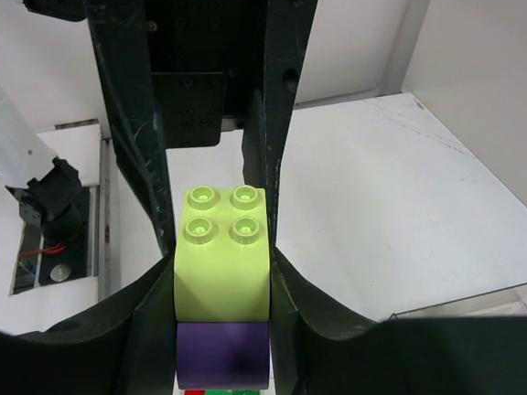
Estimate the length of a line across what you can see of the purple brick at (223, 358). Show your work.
True span ≈ 2.4 cm
Endpoints: (223, 323), (223, 389)
Apparent span = 389 - 323 = 66 px
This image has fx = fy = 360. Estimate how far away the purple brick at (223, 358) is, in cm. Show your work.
Distance = focal length * true span / apparent span = 360 * 2.4 / 66 = 13.1 cm
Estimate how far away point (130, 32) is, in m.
0.137
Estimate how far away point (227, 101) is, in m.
0.196
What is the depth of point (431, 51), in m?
0.753
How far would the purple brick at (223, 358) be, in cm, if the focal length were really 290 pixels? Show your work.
Distance = focal length * true span / apparent span = 290 * 2.4 / 66 = 10.5 cm
